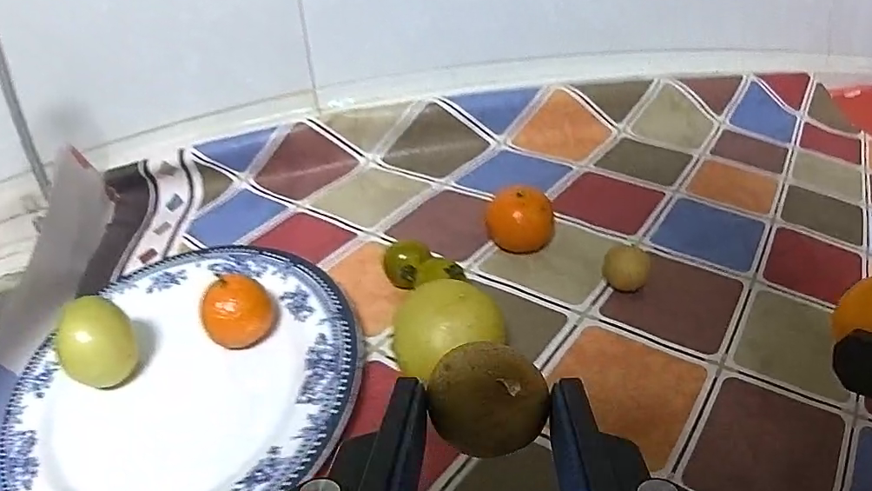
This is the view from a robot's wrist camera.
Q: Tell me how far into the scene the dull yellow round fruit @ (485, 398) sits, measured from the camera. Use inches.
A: 4.4 in.
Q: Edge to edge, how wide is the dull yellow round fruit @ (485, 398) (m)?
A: 0.027 m.
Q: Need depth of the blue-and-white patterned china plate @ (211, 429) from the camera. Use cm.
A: 21.8 cm.
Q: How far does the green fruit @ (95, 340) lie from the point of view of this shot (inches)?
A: 8.5 in.
